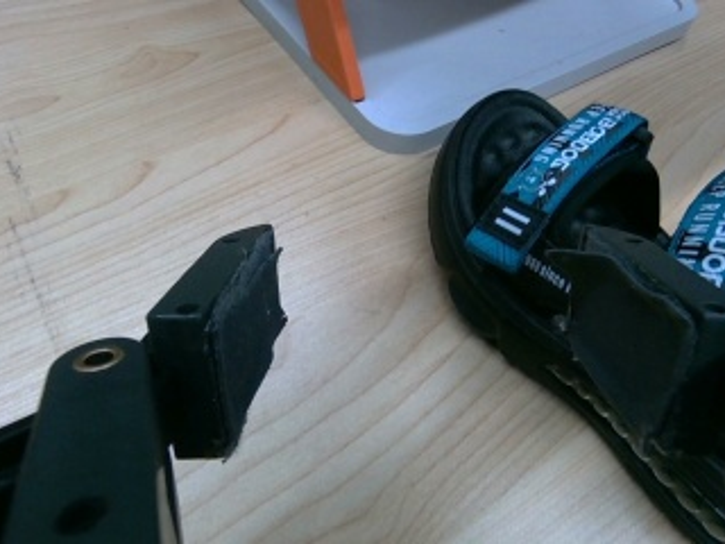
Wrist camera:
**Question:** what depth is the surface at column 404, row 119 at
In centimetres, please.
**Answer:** about 22.1 cm

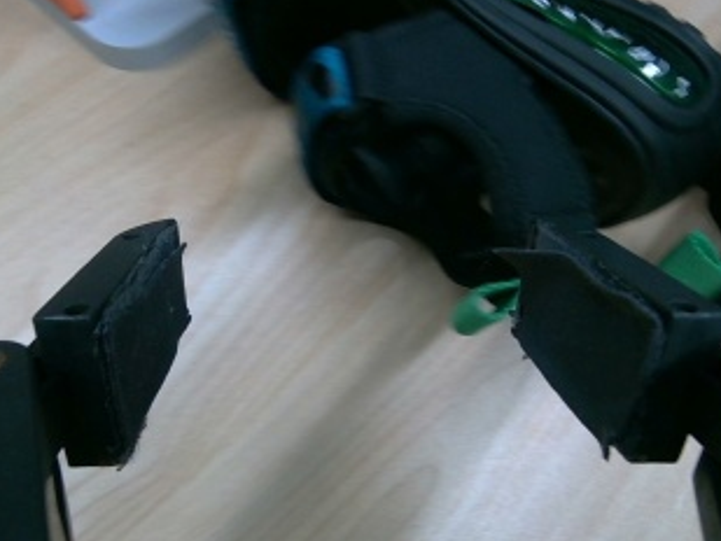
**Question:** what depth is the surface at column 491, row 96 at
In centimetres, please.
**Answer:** about 13.0 cm

